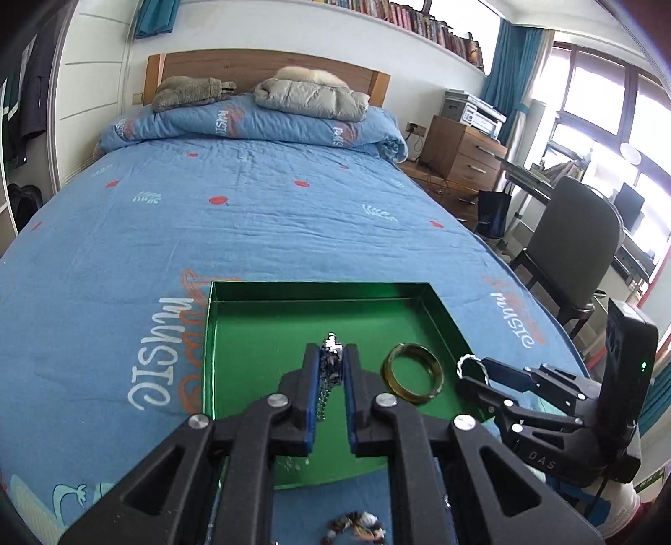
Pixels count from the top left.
Depth-wise, of the point at x=436, y=297 and the point at x=451, y=168, the nearer is the point at x=436, y=297.
The actual distance between the point at x=436, y=141 and the point at x=451, y=168 is close to 0.29 meters.
Along the camera's viewing axis, the point at x=328, y=63 is 1.15 meters out.
Along the camera's viewing axis, the point at x=129, y=219 is 0.38 meters out.
The depth at the point at x=327, y=356 is 0.11 meters.
The range from the camera to the point at x=277, y=429 is 0.07 meters.
